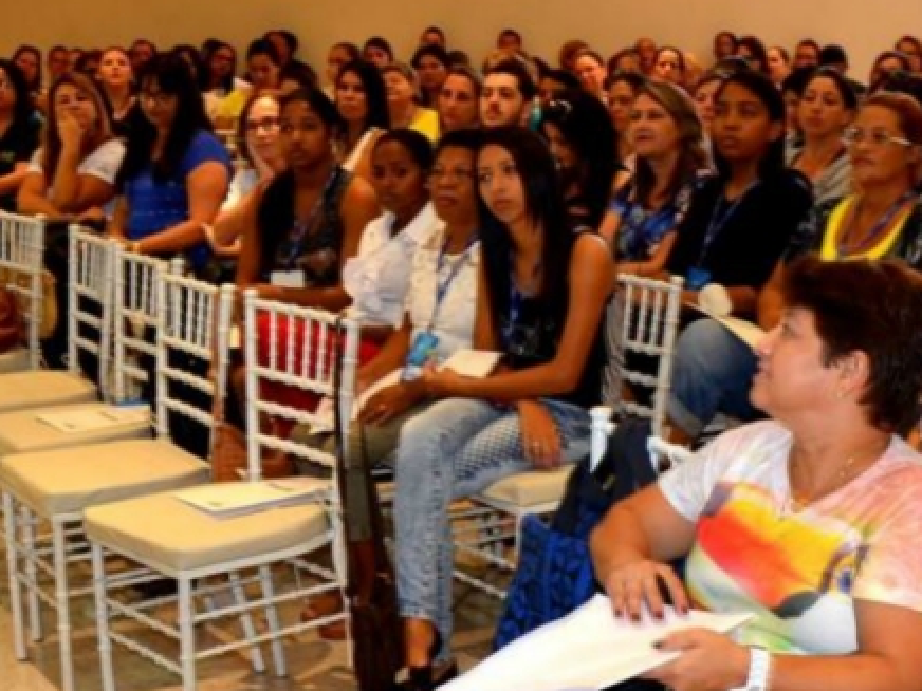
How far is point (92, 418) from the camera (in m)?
4.426
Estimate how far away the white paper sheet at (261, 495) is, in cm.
370.5
